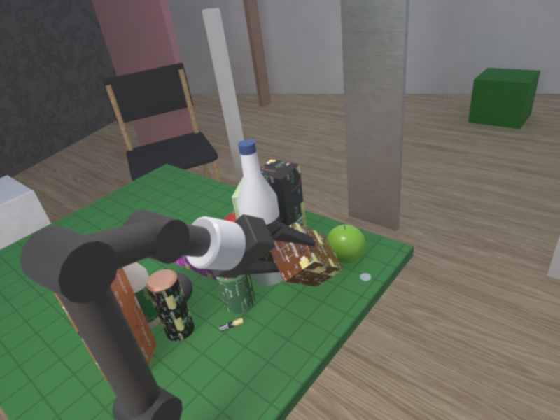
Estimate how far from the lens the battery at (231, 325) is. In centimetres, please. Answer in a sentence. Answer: By my estimate, the battery at (231, 325) is 74 centimetres from the camera.
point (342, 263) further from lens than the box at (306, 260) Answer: yes
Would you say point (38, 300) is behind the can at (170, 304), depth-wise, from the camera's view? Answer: yes
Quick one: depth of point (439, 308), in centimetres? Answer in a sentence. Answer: Along the camera's viewing axis, point (439, 308) is 162 centimetres out.
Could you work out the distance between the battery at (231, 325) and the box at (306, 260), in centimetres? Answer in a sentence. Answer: The estimated distance from the box at (306, 260) to the battery at (231, 325) is 20 centimetres.
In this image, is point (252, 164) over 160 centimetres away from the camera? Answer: no
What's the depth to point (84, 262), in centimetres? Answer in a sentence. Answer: The camera is separated from point (84, 262) by 32 centimetres.
